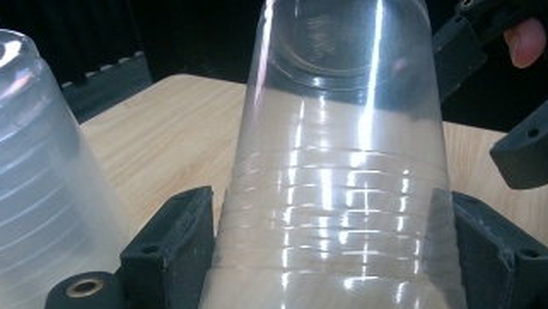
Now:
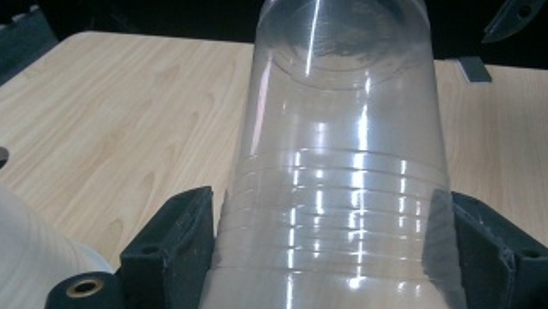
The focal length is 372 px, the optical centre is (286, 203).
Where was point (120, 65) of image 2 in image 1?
[208, 105]
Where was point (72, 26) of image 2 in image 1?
[170, 70]
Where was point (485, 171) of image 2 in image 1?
out of view
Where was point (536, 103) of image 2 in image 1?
out of view
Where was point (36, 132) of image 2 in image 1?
[125, 154]
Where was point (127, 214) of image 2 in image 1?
hidden
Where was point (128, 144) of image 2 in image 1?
[204, 176]
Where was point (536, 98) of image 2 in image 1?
out of view
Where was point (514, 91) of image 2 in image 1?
out of view
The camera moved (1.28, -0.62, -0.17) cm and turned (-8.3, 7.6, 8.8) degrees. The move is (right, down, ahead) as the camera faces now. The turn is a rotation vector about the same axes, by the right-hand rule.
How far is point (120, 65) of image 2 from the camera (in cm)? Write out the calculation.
Match in image 1: (208, 105)
Lens distortion: small
With the camera's turn undone = (208, 105) rotated by (8.3, -7.6, -8.8) degrees = (129, 58)
Disparity in x = 129 - 120 = 9 px, too small to triangulate
Depth: about 43.1 cm
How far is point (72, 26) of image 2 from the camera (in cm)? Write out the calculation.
Match in image 1: (170, 70)
Lens distortion: small
With the camera's turn undone = (170, 70) rotated by (8.3, -7.6, -8.8) degrees = (77, 22)
Disparity in x = 77 - 72 = 5 px, too small to triangulate
Depth: about 132.7 cm
